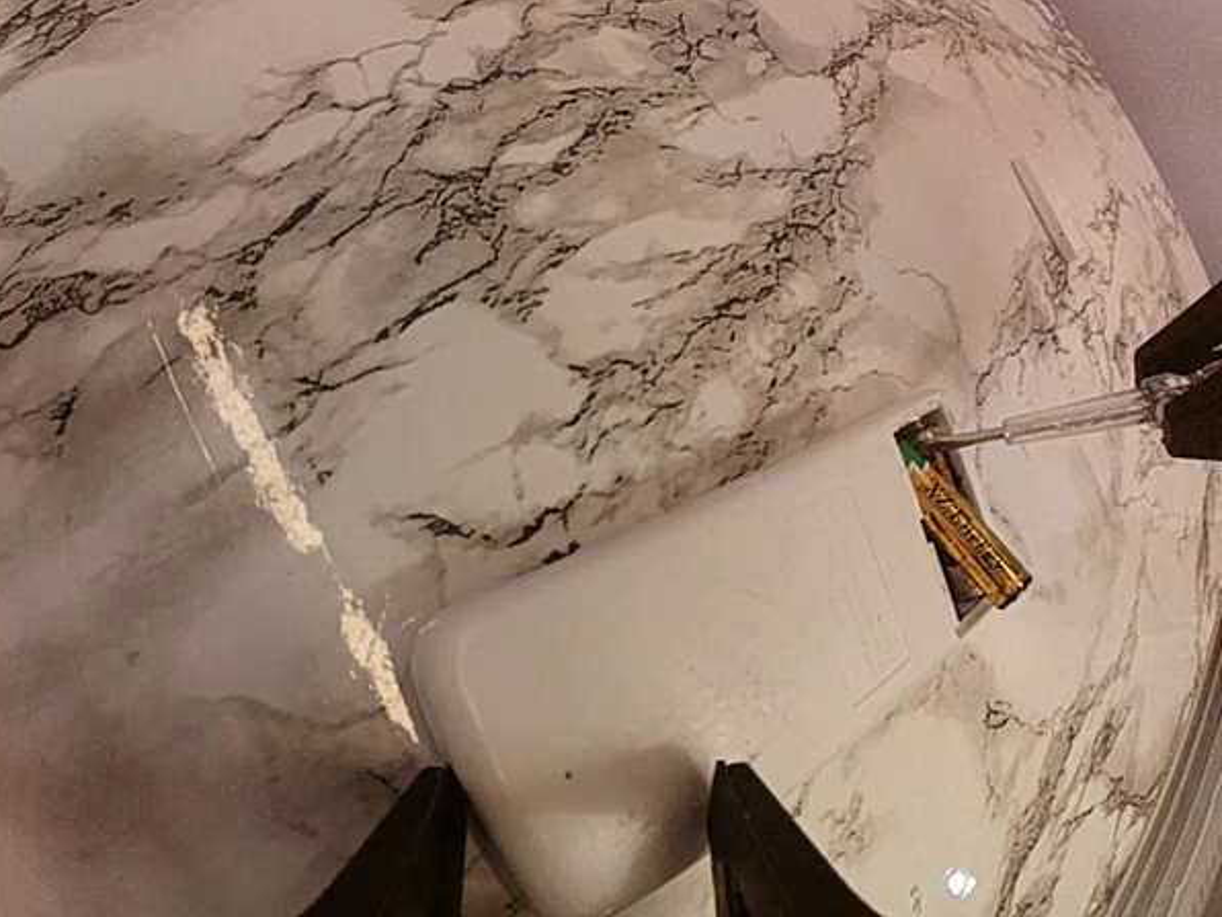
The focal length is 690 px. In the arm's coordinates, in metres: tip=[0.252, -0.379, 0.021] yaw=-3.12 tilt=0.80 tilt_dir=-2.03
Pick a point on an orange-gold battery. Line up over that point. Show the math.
Orange-gold battery: at (968, 542)
Where the gripper would land: (585, 798)
Error right in the image ≈ 0.089 m
Error up in the image ≈ 0.038 m
Image right, in the arm's axes = (cos(yaw), sin(yaw)) = (cos(-3.12), sin(-3.12)) = (-1.000, -0.022)
Image up, in the arm's axes = (-sin(yaw), cos(yaw)) = (0.022, -1.000)
Move = error right × image right + error up × image up = 0.089 × (-1.000, -0.022) + 0.038 × (0.022, -1.000) = (-0.088, -0.040) m
New position = tip + move = (0.252, -0.379) + (-0.088, -0.040) = (0.164, -0.419) m
Distance to move = √((-0.088)² + (-0.040)²) = 0.097 m
Lined up before moving (within 0.02 m)? 0.097 ≥ 0.02, so no
